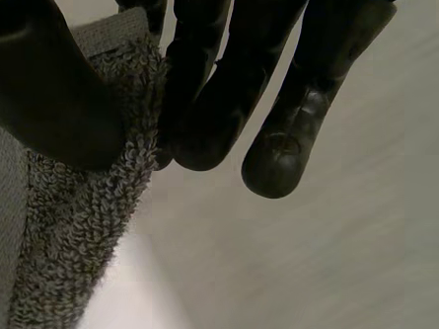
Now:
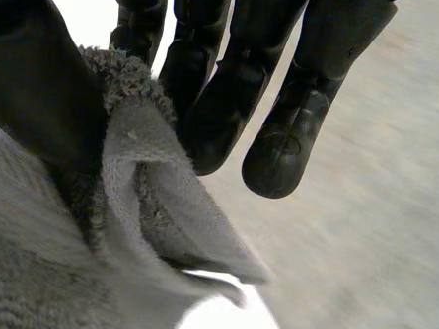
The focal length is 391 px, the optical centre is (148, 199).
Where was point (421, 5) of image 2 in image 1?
out of view
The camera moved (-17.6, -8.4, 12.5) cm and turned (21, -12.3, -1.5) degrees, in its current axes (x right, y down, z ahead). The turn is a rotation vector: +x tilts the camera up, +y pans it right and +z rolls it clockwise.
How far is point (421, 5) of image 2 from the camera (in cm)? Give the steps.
In image 1: out of view, so can't triangulate
Estimated depth ~ 59.1 cm
